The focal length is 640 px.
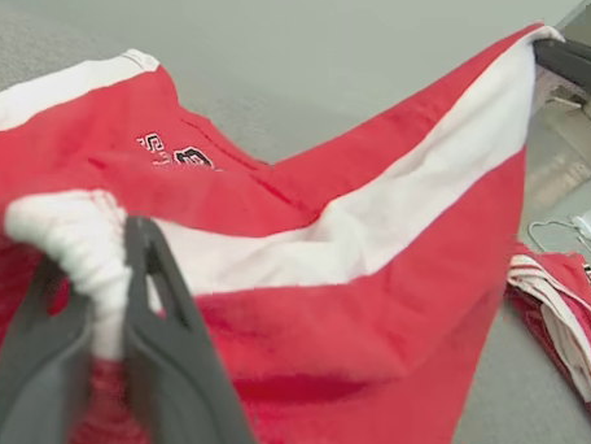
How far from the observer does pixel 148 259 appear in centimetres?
9.0

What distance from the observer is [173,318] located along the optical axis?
0.274 feet

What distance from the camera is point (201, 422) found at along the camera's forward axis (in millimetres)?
68

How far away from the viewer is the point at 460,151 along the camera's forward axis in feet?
0.839

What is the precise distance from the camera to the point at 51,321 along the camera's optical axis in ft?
0.250

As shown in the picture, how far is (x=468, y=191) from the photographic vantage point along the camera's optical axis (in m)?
0.251

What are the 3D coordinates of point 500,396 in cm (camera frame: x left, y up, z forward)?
(-10.7, -9.5, 39.7)

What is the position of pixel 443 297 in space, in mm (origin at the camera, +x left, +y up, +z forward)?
(-44, -23, 222)

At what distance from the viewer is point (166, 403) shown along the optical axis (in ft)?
0.230

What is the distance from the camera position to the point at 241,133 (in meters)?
0.407

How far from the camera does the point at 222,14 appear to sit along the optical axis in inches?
31.55

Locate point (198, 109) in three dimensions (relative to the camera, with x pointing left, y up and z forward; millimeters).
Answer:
(57, 69, 390)
